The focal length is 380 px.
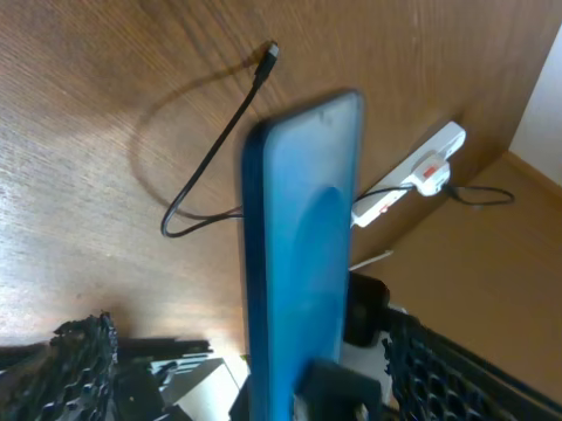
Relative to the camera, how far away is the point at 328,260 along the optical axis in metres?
0.14

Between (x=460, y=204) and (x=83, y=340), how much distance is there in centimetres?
97.2

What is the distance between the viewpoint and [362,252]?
0.82 m

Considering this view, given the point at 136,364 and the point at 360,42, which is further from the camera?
the point at 136,364

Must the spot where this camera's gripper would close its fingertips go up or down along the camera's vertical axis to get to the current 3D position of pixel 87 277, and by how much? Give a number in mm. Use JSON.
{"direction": "down", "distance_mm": 28}

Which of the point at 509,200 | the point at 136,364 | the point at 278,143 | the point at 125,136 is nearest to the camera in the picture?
the point at 278,143

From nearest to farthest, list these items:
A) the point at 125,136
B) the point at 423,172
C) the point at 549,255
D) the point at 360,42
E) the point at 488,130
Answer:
the point at 125,136 < the point at 360,42 < the point at 423,172 < the point at 488,130 < the point at 549,255

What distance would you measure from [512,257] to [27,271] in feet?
2.95

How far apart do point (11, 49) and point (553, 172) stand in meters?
0.98

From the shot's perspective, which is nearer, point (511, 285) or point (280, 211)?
point (280, 211)

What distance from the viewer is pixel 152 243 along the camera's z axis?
14.28 inches

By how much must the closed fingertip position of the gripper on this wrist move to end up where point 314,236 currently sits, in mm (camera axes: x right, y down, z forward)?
(17, -25, 29)

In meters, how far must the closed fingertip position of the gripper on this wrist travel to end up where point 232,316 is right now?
0.58

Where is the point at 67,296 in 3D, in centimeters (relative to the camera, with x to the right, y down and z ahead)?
(-20.0, 8.1, 34.3)

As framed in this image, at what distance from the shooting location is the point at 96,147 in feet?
0.81

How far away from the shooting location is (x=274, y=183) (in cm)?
9.5

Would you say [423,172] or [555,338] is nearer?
[423,172]

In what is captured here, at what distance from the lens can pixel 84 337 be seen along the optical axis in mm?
80

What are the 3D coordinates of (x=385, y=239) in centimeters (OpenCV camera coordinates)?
(23.1, 6.4, 86.0)

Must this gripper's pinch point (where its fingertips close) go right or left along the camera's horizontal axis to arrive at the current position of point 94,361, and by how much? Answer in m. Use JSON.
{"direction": "left", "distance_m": 0.037}

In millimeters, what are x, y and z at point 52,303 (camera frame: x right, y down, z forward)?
(-211, 86, 337)

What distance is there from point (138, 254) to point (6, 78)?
20.7cm

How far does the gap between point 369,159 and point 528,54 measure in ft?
0.96

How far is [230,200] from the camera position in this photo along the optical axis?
1.270 feet

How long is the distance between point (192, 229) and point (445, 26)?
32.7 cm

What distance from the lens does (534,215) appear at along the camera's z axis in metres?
0.87

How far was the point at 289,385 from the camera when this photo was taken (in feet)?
0.44
